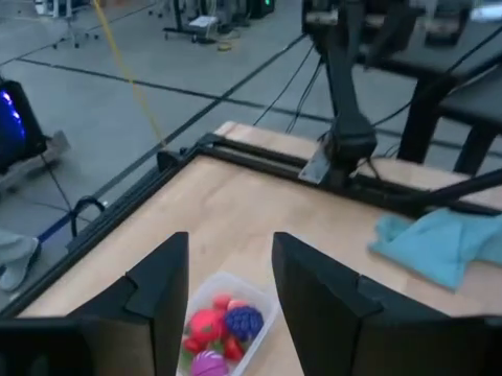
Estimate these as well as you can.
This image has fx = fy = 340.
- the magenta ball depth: 45.1 centimetres
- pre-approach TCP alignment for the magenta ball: left: 0.4 centimetres; down: 31.1 centimetres
